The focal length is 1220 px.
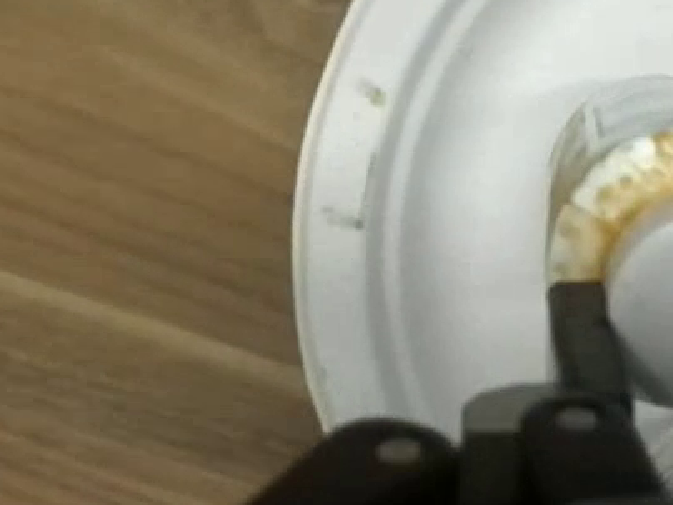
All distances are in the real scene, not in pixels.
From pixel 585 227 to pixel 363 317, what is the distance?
0.285 feet

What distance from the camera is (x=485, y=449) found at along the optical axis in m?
0.128

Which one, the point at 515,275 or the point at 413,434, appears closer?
the point at 413,434

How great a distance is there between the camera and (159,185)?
27.0 centimetres

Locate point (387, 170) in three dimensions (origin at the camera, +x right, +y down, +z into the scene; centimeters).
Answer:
(1.0, -1.6, 24.4)

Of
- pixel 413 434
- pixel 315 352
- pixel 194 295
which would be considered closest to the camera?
pixel 413 434

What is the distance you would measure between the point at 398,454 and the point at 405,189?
0.131 m

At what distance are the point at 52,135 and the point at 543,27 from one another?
108mm

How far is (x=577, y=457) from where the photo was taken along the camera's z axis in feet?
0.388

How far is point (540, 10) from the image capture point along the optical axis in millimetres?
242

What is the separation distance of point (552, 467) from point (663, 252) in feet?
0.146

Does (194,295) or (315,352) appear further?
(194,295)

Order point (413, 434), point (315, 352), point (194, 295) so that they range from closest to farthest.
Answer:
point (413, 434) → point (315, 352) → point (194, 295)

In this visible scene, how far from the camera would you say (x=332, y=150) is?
0.240 m

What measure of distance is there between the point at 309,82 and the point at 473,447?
14.2 centimetres

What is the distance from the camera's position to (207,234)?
0.888 ft

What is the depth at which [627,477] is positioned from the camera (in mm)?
114

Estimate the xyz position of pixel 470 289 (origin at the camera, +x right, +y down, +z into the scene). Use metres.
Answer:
(0.029, 0.008, 0.257)

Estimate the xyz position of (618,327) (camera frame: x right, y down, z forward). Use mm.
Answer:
(36, 10, 153)

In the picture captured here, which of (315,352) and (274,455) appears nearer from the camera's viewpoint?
(315,352)

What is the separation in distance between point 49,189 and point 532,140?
0.106 metres

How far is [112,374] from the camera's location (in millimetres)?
283

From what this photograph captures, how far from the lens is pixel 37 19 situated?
266 mm
